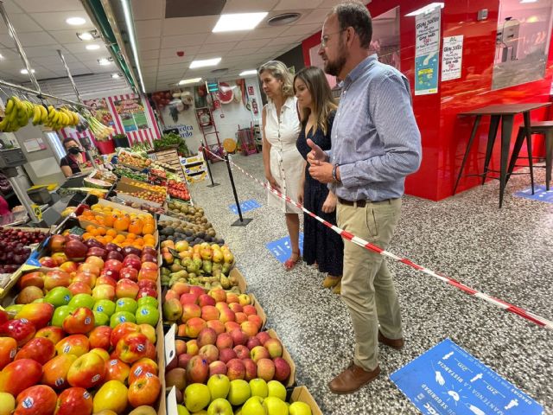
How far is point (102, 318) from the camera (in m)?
1.31
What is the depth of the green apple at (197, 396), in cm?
119.1
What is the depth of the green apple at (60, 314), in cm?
124.4
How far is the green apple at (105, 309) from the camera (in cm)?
137.1
